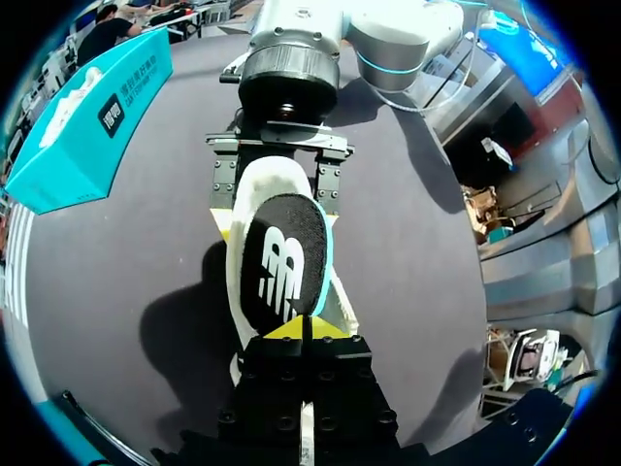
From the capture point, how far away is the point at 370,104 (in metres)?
0.358

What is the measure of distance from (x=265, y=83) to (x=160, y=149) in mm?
241

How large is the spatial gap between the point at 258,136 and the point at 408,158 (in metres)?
0.286

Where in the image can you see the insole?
[283,265]

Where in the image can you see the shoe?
(277, 179)

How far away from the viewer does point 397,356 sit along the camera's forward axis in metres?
0.216

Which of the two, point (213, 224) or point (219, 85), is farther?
point (219, 85)

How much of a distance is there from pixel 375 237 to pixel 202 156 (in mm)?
259

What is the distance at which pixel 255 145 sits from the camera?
0.161 meters

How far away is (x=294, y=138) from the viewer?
157 mm

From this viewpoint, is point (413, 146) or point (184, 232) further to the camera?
point (413, 146)

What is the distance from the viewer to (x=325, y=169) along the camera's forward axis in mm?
177

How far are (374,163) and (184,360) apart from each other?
37.1 centimetres

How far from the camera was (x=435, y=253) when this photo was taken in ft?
0.903

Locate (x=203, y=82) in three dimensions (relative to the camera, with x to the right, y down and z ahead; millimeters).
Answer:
(-215, -318, 287)

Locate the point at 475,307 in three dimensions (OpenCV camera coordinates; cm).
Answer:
(31.0, 12.8, 26.9)

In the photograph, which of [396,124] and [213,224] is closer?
[213,224]

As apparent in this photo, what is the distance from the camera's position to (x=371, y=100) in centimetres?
36.5

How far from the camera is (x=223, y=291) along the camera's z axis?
19.9 centimetres
